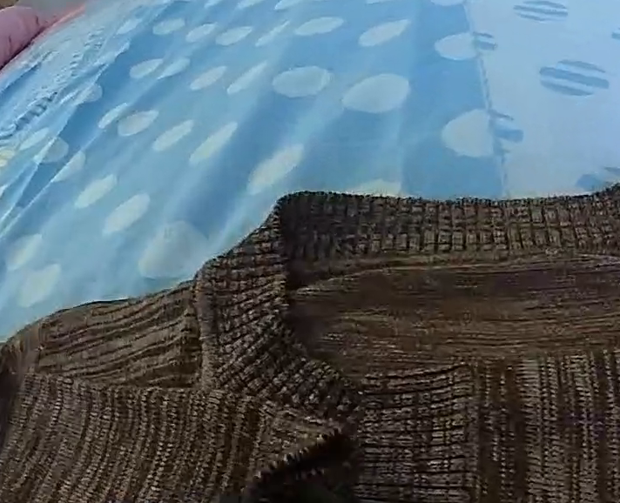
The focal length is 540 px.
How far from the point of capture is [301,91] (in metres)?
0.267

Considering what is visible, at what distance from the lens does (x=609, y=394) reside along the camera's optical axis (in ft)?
0.347

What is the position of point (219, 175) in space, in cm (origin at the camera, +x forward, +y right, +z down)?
(24.3, -4.1, -3.6)

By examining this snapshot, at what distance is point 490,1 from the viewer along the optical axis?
275 mm

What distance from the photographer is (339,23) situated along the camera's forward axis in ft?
1.057

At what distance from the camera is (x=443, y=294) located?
14.5 centimetres

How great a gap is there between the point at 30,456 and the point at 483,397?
14.9 centimetres

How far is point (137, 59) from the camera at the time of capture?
17.75 inches

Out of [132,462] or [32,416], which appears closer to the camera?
[132,462]

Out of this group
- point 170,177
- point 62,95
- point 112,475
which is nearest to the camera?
point 112,475

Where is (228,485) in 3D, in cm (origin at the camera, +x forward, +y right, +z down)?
(12.3, -2.0, 5.8)

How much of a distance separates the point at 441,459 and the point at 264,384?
0.052 m

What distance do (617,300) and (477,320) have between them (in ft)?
0.127

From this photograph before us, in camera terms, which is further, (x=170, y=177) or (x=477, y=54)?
(x=170, y=177)

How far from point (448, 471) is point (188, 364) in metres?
0.086

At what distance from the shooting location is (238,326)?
158mm

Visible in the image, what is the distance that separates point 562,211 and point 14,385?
210 mm

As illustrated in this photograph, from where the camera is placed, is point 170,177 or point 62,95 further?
point 62,95

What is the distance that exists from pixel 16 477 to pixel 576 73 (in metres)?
0.273

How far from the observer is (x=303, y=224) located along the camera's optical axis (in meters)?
0.176

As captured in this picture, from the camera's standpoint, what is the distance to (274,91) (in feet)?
0.918

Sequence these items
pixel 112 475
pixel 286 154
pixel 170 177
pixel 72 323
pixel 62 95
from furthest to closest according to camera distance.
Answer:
pixel 62 95, pixel 170 177, pixel 286 154, pixel 72 323, pixel 112 475

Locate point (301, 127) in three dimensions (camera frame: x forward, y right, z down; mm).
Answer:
(240, -3, -57)
